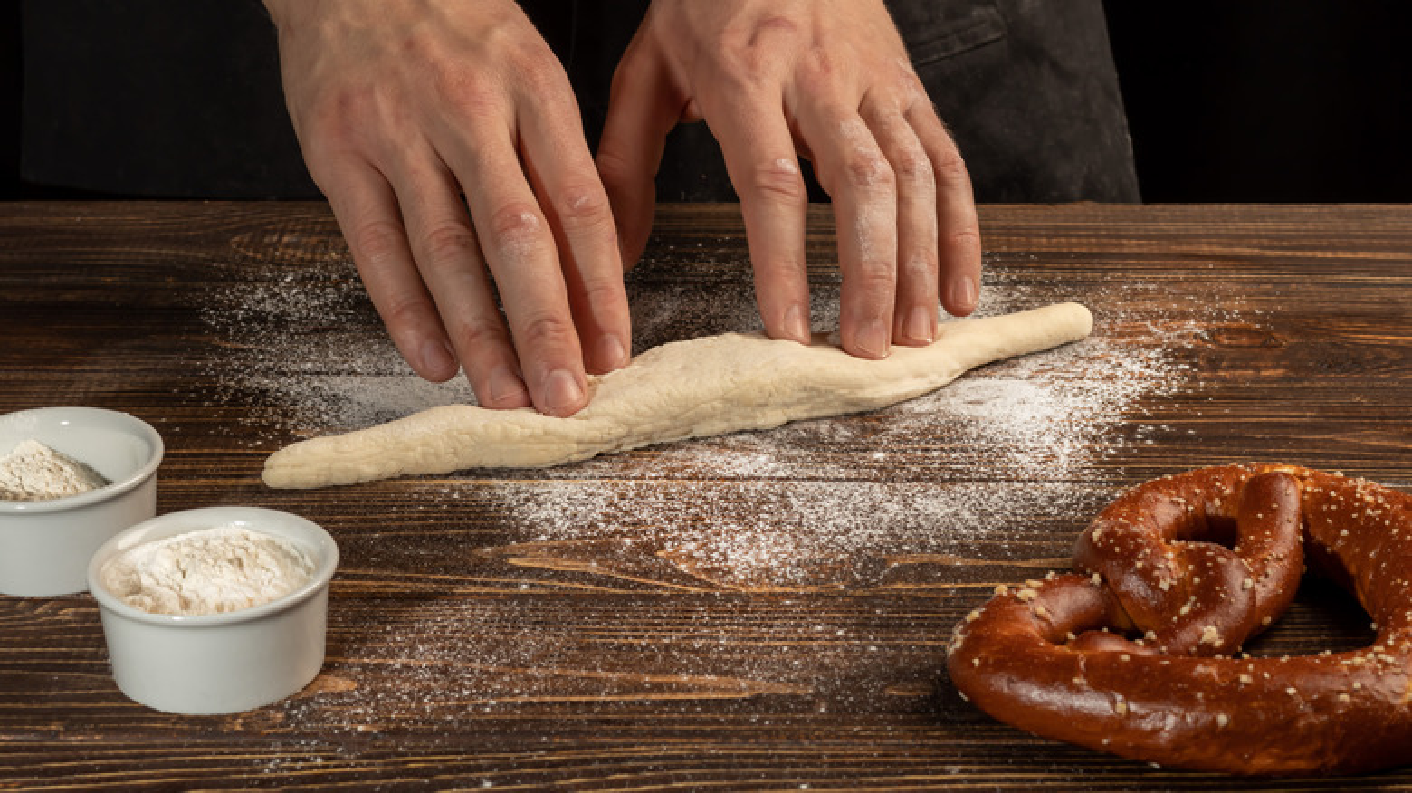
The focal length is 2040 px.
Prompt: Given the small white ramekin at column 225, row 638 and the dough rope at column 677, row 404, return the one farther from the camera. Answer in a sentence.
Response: Given the small white ramekin at column 225, row 638 and the dough rope at column 677, row 404, the farther one from the lens is the dough rope.

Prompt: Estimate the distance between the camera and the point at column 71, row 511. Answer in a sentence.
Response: Relative to the camera, the point at column 71, row 511 sits at a depth of 70.5 centimetres.

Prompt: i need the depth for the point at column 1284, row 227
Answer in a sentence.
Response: Measured from the camera, the point at column 1284, row 227 is 105.0 centimetres away.

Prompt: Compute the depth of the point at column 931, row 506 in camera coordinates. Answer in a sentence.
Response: Looking through the camera, the point at column 931, row 506 is about 78.4 centimetres away.

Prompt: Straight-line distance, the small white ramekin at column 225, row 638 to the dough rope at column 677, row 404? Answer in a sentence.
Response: The direct distance between the small white ramekin at column 225, row 638 and the dough rope at column 677, row 404 works out to 23.6 centimetres.

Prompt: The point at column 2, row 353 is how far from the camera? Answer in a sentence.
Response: From the lens, the point at column 2, row 353 is about 90.0 centimetres away.

